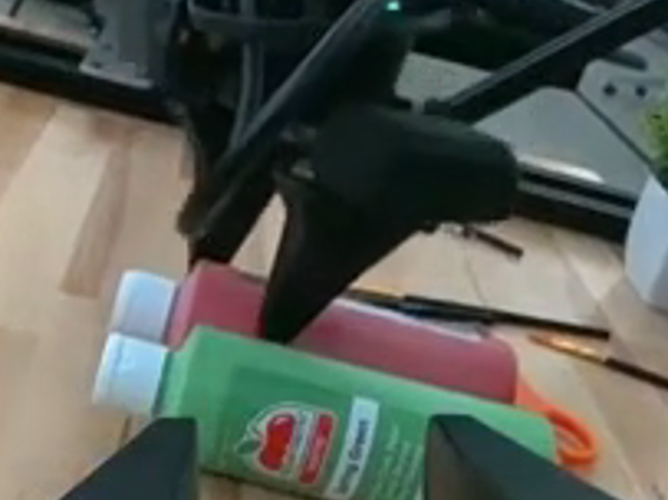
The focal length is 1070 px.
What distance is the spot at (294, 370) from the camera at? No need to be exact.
37 cm.

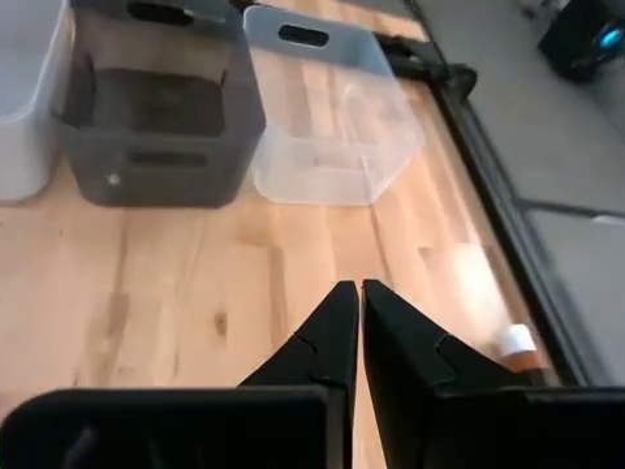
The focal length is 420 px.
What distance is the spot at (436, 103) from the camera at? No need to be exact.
56 cm.

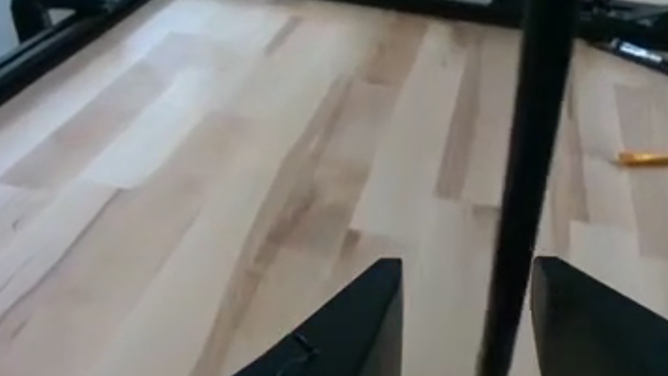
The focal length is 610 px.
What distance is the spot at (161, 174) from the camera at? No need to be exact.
40 cm.

